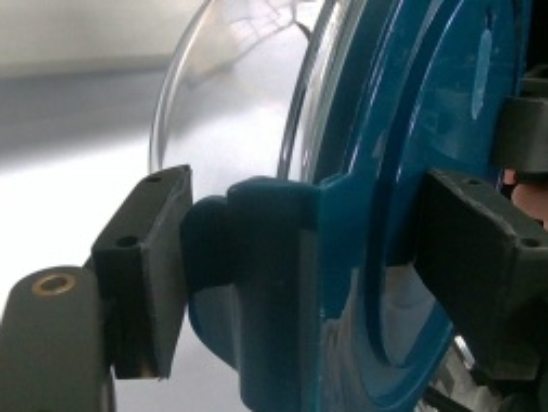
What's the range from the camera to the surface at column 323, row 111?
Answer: It's 9.0 centimetres away.
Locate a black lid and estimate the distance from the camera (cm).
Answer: I can't see the black lid here.
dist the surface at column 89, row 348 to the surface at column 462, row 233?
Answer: Estimated: 7.1 centimetres.
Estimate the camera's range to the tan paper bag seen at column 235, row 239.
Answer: I can't see the tan paper bag here.
